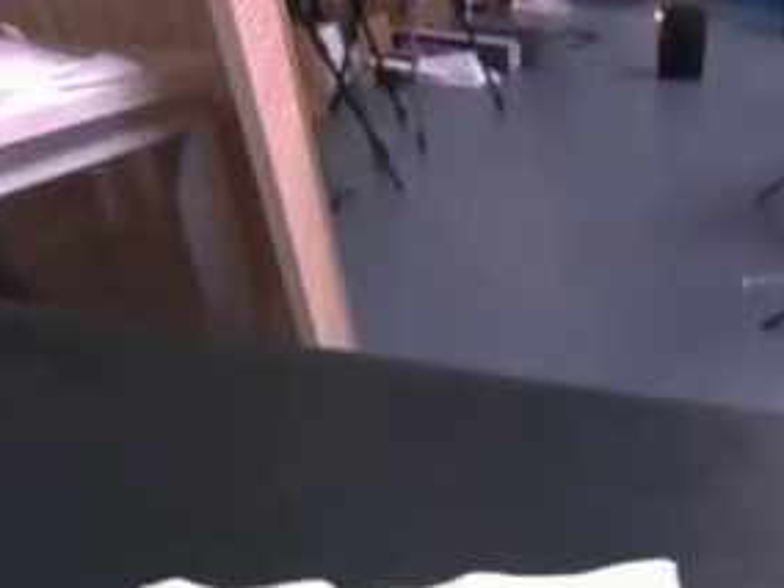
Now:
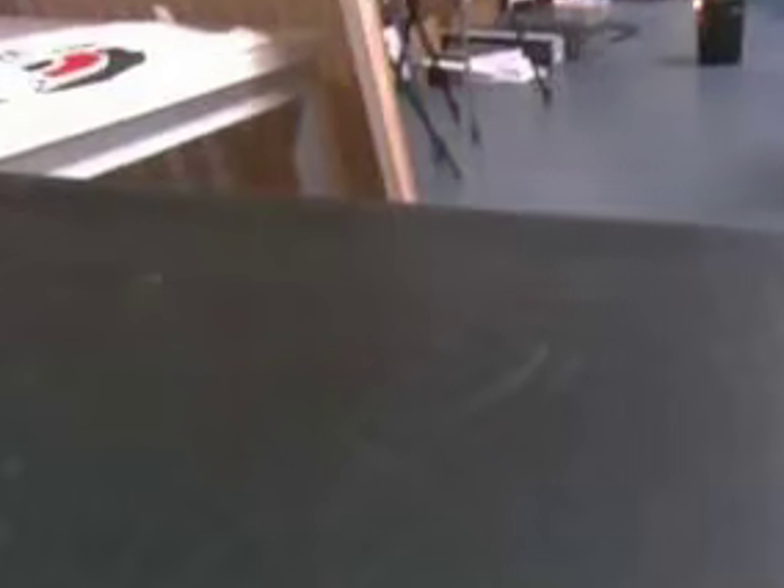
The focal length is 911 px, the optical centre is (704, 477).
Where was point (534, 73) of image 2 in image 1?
[487, 78]
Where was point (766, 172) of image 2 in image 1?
[721, 197]
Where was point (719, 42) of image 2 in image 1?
[680, 56]
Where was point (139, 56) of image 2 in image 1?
out of view
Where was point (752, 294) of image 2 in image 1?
[630, 517]
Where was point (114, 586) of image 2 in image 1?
out of view
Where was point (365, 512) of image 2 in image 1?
out of view
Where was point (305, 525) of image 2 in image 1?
out of view
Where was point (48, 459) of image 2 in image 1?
out of view
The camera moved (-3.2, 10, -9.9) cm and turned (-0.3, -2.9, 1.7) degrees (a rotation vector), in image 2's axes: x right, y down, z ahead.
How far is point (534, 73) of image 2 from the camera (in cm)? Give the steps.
Same point in image 1: (487, 78)
Lens distortion: small
With the camera's turn undone = (487, 78) rotated by (0.3, 2.9, -1.7) degrees = (523, 83)
Disparity in x = 523 − 534 = -11 px
Pixels from centre = 523 − 704 = -181 px
Depth = (focal length × move right − pixels from centre × move ahead) / disparity = (911 × (-3.2) − (-181) × (-9.9)) / (-11) = (-2915.2 − 1791.9) / (-11) = -4707.1 / (-11) = 427.9 cm
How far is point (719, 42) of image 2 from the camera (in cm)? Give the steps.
Same point in image 1: (680, 56)
Lens distortion: small
With the camera's turn undone = (680, 56) rotated by (0.3, 2.9, -1.7) degrees = (714, 51)
Disparity in y = 51 − 42 = 9 px, too small to triangulate
Depth by eye ≈ 475.3 cm
